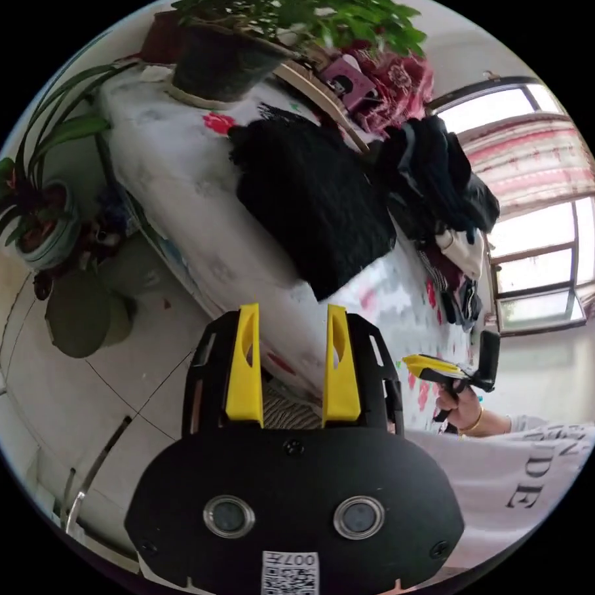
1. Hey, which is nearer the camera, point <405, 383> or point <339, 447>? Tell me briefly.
point <339, 447>
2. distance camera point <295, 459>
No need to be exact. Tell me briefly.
41mm.
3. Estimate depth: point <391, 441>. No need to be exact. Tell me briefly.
The depth is 44mm.
